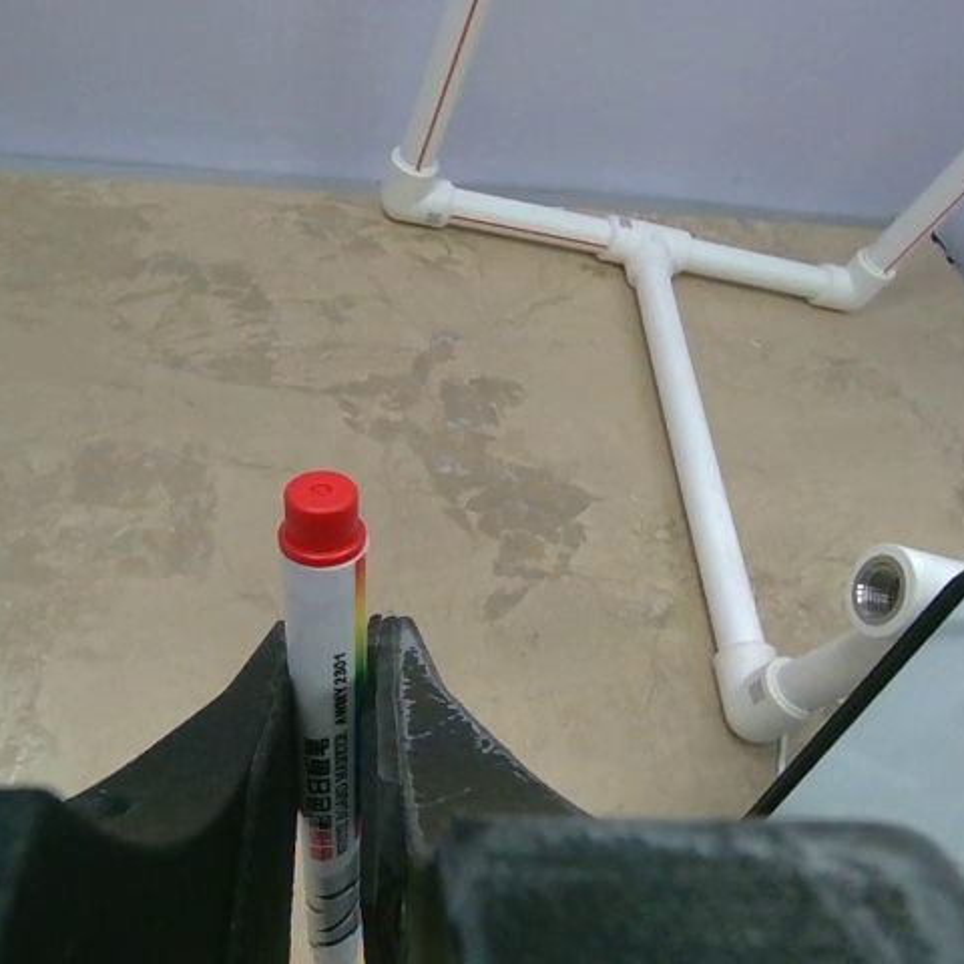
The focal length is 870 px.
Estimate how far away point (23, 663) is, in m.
0.386
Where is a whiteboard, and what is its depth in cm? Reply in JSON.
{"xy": [936, 752], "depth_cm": 32.4}
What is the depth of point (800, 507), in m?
0.572
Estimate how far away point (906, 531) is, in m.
0.587
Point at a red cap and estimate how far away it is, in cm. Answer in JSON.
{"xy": [322, 537], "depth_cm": 9.6}
